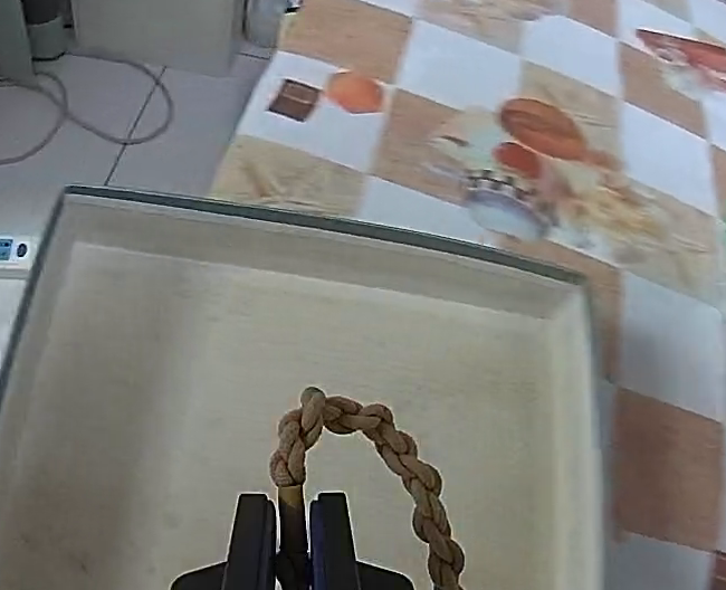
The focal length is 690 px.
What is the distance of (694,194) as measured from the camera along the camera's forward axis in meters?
0.366

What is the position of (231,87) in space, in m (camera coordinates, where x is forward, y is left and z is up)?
(1.083, 0.210, 0.342)

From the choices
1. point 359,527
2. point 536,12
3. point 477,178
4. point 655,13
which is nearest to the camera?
point 359,527

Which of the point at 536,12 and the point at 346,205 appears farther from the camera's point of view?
the point at 536,12

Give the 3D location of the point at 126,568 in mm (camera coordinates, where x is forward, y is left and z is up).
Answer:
(207, 78, -91)

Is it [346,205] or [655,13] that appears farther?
[655,13]

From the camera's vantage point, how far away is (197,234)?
259 millimetres

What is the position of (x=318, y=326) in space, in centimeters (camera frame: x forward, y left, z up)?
(26.8, 1.7, -1.2)

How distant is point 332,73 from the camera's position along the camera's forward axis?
34.4cm

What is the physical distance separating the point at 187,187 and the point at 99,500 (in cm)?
80.7

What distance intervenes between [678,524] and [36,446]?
26.3cm

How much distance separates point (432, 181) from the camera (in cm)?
32.4

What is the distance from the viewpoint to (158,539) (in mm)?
215

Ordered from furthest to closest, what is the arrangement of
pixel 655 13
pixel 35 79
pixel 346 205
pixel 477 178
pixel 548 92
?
pixel 35 79
pixel 655 13
pixel 548 92
pixel 477 178
pixel 346 205

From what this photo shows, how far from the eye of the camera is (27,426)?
0.732 ft

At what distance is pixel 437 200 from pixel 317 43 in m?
0.113

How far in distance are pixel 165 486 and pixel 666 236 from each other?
0.278 metres

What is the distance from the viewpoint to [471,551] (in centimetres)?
23.8

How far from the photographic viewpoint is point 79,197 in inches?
9.38

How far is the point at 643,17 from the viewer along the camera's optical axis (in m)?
0.443

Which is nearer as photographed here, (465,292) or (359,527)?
(359,527)

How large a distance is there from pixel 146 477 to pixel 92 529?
0.087 ft
